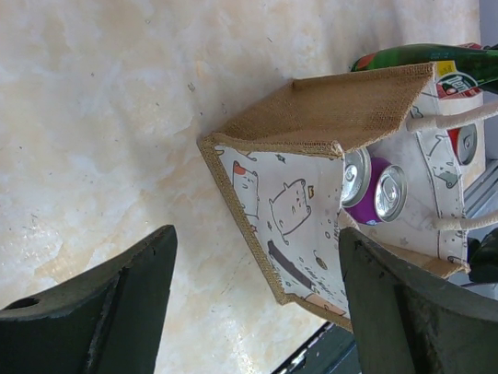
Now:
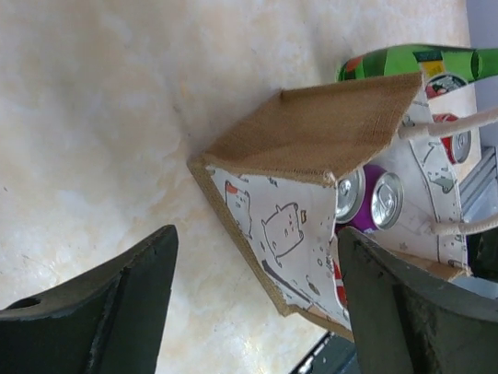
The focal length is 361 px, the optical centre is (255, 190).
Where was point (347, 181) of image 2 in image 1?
[353, 167]
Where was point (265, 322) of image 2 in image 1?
[262, 309]
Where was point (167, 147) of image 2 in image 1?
[179, 124]
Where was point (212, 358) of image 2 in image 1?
[207, 339]
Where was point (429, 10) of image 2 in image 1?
[442, 17]
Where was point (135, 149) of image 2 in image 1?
[148, 122]
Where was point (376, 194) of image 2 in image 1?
[380, 186]
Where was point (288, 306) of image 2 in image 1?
[286, 295]
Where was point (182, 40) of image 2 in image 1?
[201, 20]
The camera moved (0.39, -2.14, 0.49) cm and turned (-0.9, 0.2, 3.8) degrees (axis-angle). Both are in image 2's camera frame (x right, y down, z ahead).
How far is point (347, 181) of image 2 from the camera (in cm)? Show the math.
Same point in image 1: (353, 167)
Lens distortion: small
Without the rotation = (353, 167) rotated by (0.9, -0.2, -3.8) degrees = (350, 155)
Disparity in y = 155 - 181 = -26 px
Pixels from centre = 155 - 190 = -35 px
Depth = (focal length × move down - pixels from centre × move ahead) / disparity = (361 × (-2.14) - (-35) × 0.49) / (-26) = (-772.54 - (-17.15)) / (-26) = -755.39 / (-26) = 29.1 cm
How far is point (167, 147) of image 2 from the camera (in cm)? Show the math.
Same point in image 1: (179, 124)
Lens distortion: small
Without the rotation = (179, 124) rotated by (0.9, -0.2, -3.8) degrees = (173, 123)
Disparity in y = 123 - 147 = -24 px
Pixels from centre = 123 - 190 = -67 px
Depth = (focal length × move down - pixels from centre × move ahead) / disparity = (361 × (-2.14) - (-67) × 0.49) / (-24) = (-772.54 - (-32.83)) / (-24) = -739.71 / (-24) = 30.8 cm
